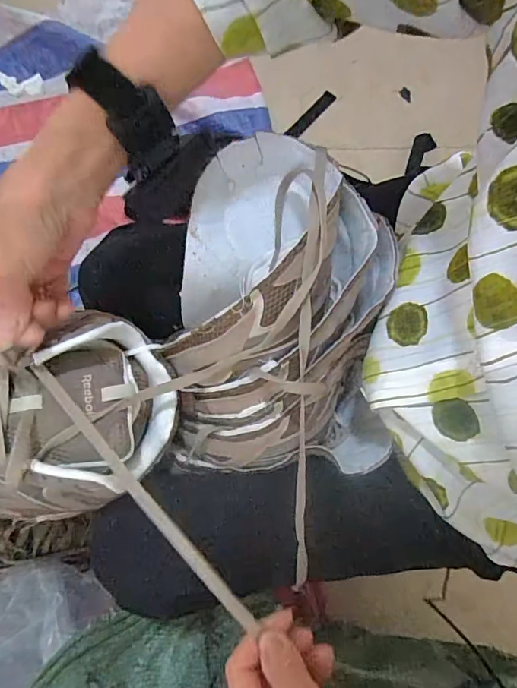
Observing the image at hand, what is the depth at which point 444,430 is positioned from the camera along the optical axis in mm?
330

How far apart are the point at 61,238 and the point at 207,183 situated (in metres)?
0.124

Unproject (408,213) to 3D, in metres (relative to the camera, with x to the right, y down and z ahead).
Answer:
(0.126, -0.110, 0.392)

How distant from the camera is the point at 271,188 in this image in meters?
0.367

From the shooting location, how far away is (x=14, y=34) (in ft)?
2.818

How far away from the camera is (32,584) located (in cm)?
60.3

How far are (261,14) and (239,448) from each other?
11.35 inches

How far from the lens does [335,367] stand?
0.364 meters

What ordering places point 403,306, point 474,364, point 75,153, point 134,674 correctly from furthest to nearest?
point 134,674
point 403,306
point 474,364
point 75,153

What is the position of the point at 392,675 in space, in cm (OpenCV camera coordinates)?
(12.9, 31.8, 44.6)

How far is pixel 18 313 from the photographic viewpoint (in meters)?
0.290

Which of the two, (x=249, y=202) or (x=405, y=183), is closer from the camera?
(x=249, y=202)

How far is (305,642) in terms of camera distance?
0.284 m

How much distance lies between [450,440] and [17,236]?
0.306 m

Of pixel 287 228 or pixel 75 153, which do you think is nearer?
pixel 75 153

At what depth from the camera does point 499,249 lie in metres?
0.266

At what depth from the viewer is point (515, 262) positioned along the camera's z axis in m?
0.262

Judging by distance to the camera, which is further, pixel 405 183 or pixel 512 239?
pixel 405 183

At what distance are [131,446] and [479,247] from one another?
267 mm

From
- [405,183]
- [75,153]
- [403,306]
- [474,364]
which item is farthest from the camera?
[405,183]

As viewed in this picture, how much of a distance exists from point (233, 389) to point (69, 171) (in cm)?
17.9

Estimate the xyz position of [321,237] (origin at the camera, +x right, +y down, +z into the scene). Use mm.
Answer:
(42, -71, 309)

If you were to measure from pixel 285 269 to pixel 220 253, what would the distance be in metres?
0.071
